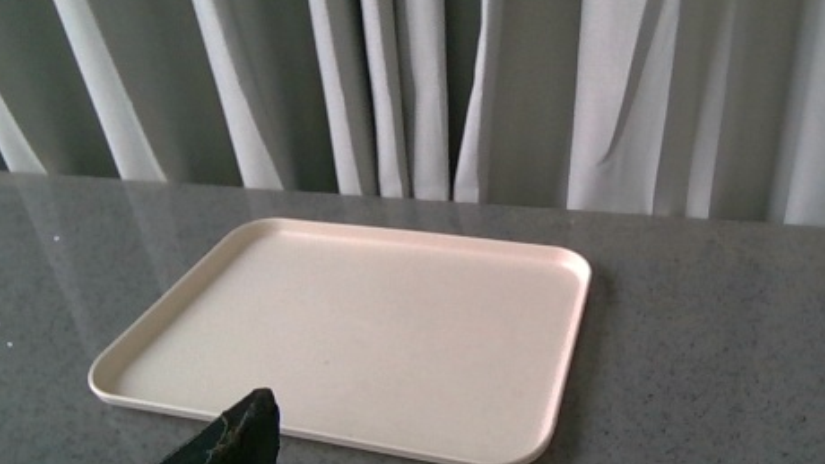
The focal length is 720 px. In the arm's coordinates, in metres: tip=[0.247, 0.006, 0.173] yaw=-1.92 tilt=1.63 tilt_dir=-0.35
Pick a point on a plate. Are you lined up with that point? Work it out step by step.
Plate: at (356, 335)
Going straight down, the gripper lands: below the picture
Offset right in the picture ≈ -0.129 m
Offset up in the picture ≈ 0.339 m
Picture right, in the arm's axes = (cos(yaw), sin(yaw)) = (cos(-1.92), sin(-1.92)) = (-0.342, -0.940)
Picture up, in the arm's axes = (-sin(yaw), cos(yaw)) = (0.940, -0.342)
Move = offset right × picture right + offset up × picture up = -0.129 × (-0.342, -0.940) + 0.339 × (0.940, -0.342) = (0.363, 0.005) m
New position = tip + move = (0.247, 0.006) + (0.363, 0.005) = (0.610, 0.011) m
Length of the move = √(0.363² + 0.005²) = 0.363 m
Lined up (within 0.02 m)? 0.363 ≥ 0.02, so no
